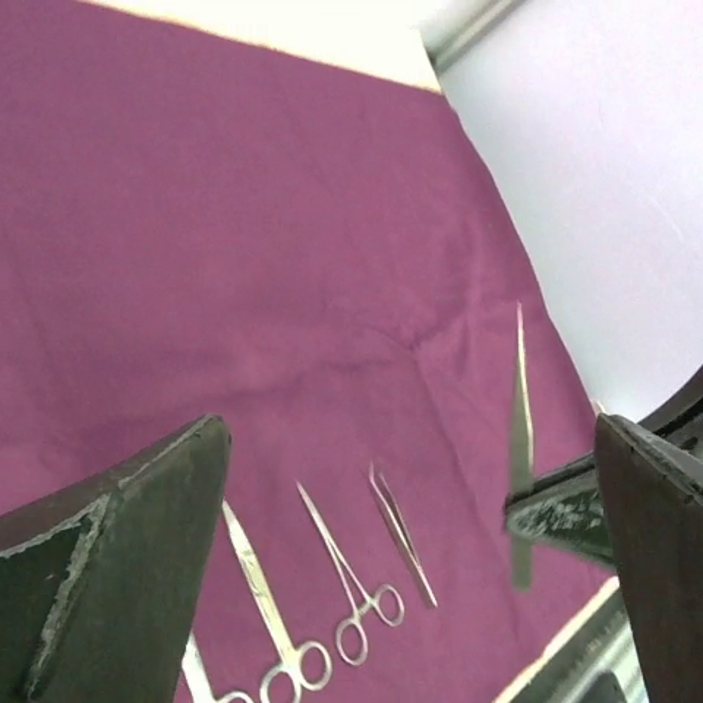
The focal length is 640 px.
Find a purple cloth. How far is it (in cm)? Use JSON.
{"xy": [138, 226], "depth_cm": 42.4}
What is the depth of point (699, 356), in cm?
71.3
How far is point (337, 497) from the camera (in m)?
0.46
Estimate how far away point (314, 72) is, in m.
0.62
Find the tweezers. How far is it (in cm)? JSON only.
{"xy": [397, 527], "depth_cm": 48.7}
